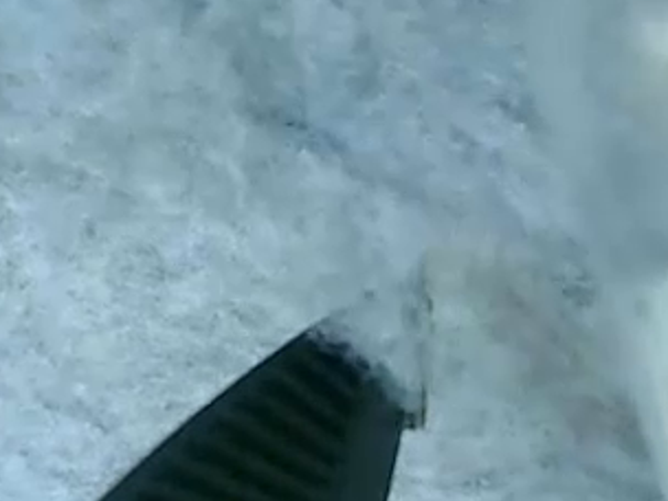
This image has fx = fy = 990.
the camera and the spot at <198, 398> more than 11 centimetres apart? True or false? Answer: true
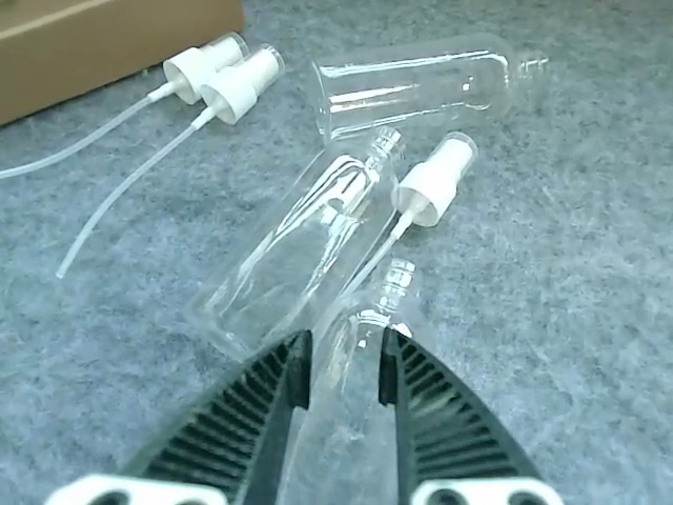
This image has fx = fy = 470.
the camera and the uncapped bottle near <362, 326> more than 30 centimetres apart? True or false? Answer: false
